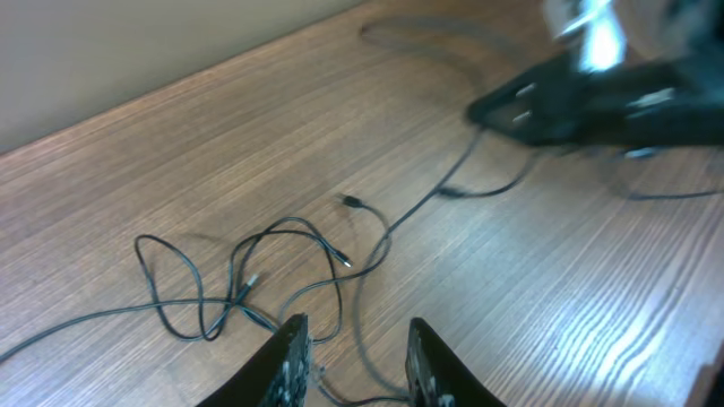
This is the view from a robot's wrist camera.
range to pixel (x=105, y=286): 35.4 centimetres
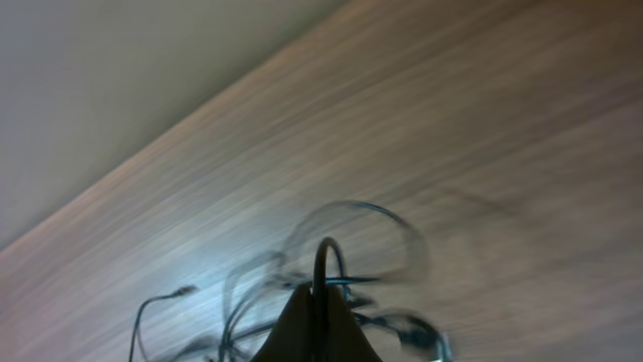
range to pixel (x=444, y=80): 31.8 centimetres
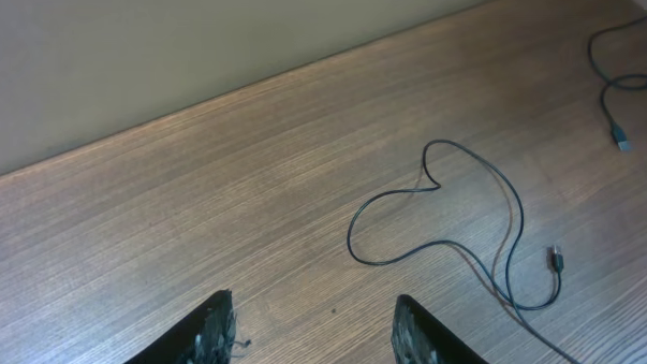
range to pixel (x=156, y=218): 42.5 centimetres
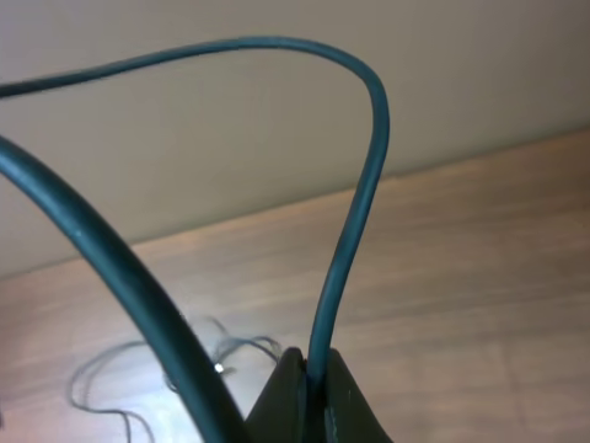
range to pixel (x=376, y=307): 54.7 centimetres
